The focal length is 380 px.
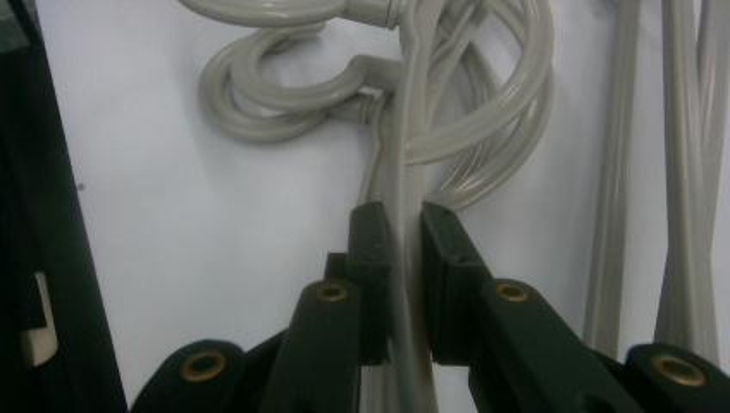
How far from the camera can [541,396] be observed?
0.05 metres

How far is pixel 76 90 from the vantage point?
17.4cm

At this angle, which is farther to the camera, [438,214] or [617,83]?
[617,83]

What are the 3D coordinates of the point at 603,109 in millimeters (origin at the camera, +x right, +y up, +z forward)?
(114, 46, 178)

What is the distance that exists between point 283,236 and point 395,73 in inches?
3.18

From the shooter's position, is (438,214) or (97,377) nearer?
(438,214)

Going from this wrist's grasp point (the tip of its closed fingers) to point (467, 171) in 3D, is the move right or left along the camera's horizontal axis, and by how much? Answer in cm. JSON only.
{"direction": "right", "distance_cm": 3.2}

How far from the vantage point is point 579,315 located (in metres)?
0.14

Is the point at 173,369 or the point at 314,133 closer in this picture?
the point at 173,369

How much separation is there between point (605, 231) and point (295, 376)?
0.15 m

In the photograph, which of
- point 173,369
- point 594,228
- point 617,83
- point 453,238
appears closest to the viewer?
point 173,369

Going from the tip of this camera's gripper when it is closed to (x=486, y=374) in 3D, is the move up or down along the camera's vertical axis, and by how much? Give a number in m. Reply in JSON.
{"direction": "down", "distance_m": 0.023}

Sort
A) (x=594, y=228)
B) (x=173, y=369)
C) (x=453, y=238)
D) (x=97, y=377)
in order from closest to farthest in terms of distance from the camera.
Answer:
1. (x=173, y=369)
2. (x=453, y=238)
3. (x=97, y=377)
4. (x=594, y=228)

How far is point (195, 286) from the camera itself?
5.64 inches

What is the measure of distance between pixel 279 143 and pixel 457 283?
11.6 centimetres

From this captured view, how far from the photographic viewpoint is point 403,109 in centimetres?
10.7

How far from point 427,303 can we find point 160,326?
107mm

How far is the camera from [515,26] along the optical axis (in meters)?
0.17

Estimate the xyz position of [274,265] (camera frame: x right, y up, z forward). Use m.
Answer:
(-0.035, -0.023, 0.147)

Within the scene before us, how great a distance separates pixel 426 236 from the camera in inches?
3.55

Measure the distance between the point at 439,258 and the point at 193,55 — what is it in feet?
0.55

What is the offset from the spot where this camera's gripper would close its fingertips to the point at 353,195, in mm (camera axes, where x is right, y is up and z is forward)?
(-13, 11, 46)

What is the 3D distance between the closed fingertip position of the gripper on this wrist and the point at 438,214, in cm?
2.0

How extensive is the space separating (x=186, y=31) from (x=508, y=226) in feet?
0.59

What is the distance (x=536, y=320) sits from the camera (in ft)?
0.20

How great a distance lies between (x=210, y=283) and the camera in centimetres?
14.4

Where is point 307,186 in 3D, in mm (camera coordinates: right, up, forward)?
(-24, 8, 159)
